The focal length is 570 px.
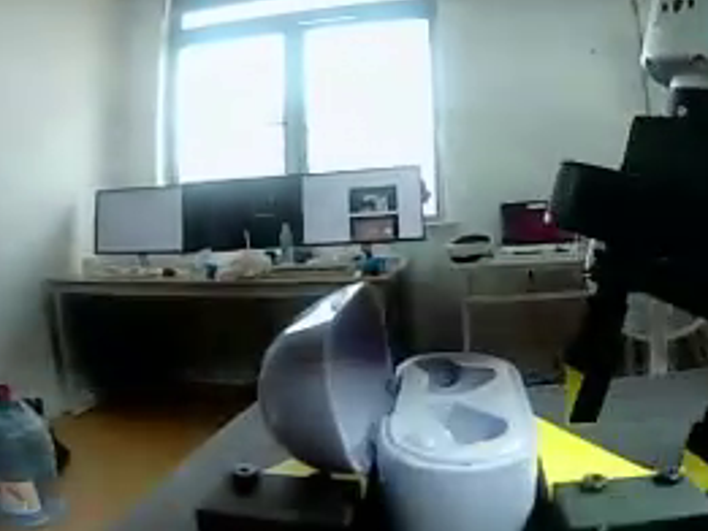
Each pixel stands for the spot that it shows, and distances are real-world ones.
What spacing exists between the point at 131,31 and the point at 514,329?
9.180 feet

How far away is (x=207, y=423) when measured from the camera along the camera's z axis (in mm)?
2622

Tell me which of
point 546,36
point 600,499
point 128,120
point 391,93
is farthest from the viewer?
point 128,120

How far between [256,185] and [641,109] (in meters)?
1.952

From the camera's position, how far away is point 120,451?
7.474ft

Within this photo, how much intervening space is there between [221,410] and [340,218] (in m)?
1.145

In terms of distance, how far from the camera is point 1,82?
2.250 metres

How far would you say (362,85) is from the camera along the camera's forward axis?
2936 millimetres

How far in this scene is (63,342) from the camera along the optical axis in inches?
105.63

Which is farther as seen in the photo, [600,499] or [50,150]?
[50,150]

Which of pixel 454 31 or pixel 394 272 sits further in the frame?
pixel 454 31

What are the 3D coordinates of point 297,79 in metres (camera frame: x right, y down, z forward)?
(-0.332, -1.003, 3.006)

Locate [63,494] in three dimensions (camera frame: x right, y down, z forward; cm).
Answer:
(-111.4, 86.6, 182.6)

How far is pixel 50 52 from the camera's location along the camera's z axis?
2.553 m

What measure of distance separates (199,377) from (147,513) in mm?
2850

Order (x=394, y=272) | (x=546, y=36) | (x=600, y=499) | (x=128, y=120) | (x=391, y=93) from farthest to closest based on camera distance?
1. (x=128, y=120)
2. (x=391, y=93)
3. (x=546, y=36)
4. (x=394, y=272)
5. (x=600, y=499)

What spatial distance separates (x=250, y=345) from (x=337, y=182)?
101.8 cm

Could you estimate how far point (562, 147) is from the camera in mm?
2629

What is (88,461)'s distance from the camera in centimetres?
214.4

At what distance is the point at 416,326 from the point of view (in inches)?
108.19

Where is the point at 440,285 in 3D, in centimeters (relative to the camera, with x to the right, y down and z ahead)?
(41.2, 9.9, 270.9)

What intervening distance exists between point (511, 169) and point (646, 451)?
2.426 meters

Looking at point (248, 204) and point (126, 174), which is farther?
point (126, 174)
